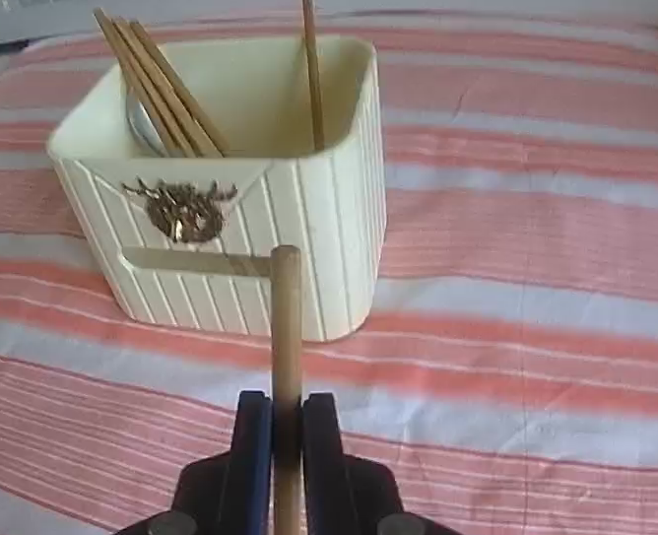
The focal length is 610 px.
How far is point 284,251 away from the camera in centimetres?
14.2

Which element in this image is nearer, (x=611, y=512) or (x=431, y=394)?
(x=611, y=512)

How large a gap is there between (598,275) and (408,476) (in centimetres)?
17.2

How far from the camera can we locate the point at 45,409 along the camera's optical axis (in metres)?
0.318

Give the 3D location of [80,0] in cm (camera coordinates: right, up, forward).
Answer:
(-31.4, 34.2, 67.3)

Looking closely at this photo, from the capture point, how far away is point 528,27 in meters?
0.589

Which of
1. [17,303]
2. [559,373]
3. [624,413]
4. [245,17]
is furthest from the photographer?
[245,17]

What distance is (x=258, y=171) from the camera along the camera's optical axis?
0.256 metres

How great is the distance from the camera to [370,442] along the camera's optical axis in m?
0.291

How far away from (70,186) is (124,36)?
0.120 m

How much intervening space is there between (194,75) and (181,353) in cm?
17.3

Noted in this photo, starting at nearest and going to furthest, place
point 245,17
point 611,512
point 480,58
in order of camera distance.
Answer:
point 611,512, point 480,58, point 245,17

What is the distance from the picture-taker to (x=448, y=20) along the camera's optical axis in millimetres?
613

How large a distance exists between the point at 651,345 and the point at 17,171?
1.690ft

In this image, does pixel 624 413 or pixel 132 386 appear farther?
pixel 132 386

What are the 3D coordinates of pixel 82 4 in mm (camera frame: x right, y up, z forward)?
(-312, 337, 676)

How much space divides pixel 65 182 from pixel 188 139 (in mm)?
84

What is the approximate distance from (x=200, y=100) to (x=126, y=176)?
0.389 feet

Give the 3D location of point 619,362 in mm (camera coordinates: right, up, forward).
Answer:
(160, -52, 303)

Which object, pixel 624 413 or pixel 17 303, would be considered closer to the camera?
pixel 624 413

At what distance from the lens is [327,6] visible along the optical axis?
2.093 feet

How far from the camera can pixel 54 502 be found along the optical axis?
27.5 cm

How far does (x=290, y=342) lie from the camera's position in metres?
0.133
